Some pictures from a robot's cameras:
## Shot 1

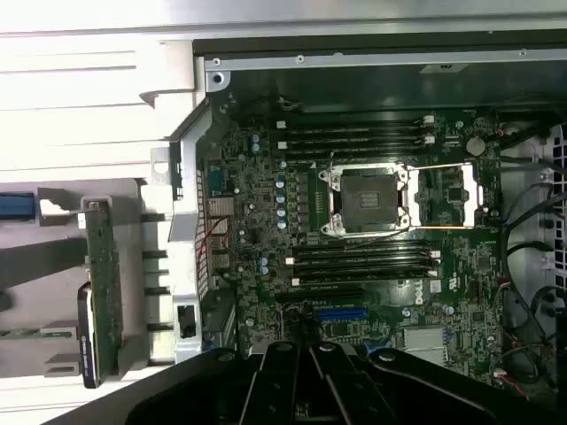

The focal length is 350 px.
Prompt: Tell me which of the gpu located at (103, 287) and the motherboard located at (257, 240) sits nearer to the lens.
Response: the gpu

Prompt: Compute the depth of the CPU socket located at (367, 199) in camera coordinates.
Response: 35.9 cm

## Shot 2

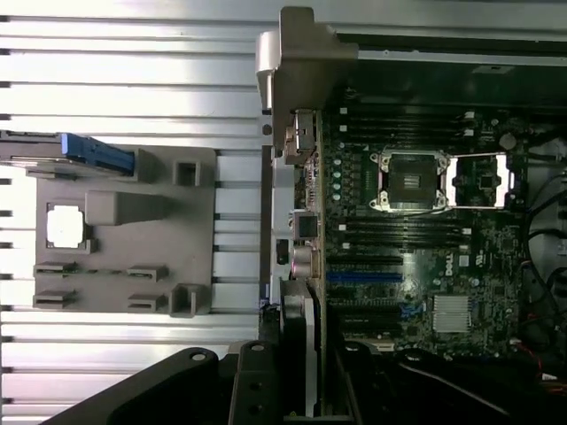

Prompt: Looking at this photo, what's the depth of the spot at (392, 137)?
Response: 41.5 cm

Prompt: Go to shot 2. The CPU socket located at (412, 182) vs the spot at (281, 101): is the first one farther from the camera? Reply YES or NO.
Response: YES

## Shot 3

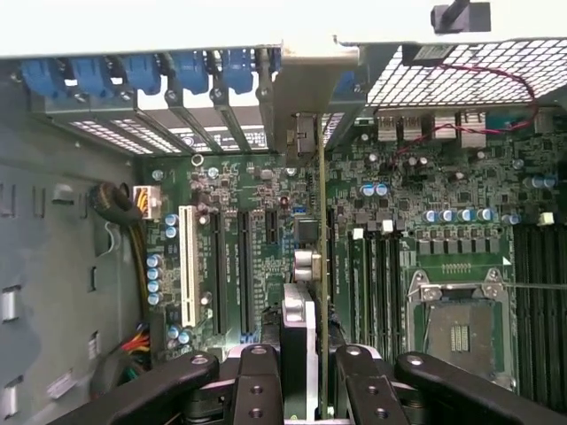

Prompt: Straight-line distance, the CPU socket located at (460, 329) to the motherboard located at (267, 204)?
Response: 17.2 cm

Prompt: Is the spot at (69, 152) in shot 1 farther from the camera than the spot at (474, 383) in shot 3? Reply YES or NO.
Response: YES

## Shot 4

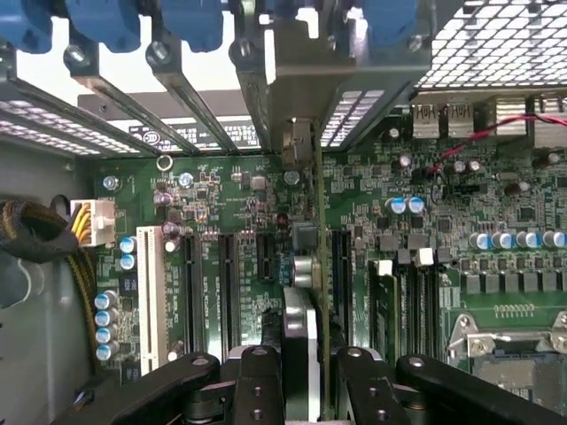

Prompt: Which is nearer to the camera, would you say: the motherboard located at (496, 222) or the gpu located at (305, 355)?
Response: the gpu

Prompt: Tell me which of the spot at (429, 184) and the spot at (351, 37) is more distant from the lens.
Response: the spot at (429, 184)

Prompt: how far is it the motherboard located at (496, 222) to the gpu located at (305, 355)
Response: 14.0 cm

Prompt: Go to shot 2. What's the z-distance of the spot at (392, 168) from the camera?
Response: 41.7 cm

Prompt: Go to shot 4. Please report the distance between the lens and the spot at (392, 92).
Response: 10.0 cm

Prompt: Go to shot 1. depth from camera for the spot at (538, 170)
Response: 37.6 cm

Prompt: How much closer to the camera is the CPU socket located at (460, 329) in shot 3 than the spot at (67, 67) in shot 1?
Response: 10.8 cm

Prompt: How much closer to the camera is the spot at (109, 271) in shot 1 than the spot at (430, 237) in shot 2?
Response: 10.0 cm

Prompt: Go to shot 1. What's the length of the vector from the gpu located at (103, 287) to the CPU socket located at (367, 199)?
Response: 26.5 cm

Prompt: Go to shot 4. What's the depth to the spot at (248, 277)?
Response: 19.2 cm

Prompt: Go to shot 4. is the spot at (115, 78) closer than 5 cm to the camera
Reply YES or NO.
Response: NO

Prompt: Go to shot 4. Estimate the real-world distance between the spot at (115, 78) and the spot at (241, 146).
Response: 9.1 cm

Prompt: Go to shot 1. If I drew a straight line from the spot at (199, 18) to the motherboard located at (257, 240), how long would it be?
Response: 24.3 cm

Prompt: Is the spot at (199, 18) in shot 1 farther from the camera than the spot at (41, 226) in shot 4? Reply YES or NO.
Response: YES

